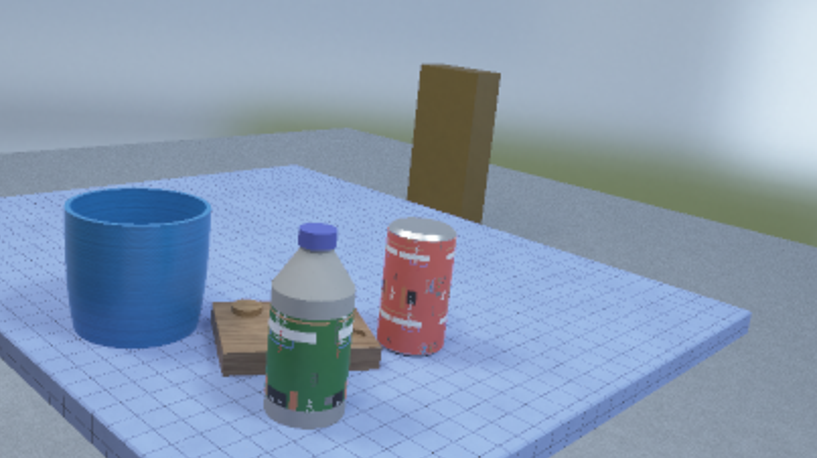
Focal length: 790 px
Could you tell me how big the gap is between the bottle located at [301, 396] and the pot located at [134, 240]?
About 12.1 cm.

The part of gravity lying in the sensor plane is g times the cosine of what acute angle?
About 16 deg.

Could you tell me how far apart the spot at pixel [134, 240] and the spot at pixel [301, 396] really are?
About 20.5 cm.

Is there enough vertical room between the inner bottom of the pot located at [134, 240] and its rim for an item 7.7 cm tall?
Yes.

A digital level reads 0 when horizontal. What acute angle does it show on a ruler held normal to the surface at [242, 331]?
About 90 deg.

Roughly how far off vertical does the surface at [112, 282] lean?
About 3 deg.

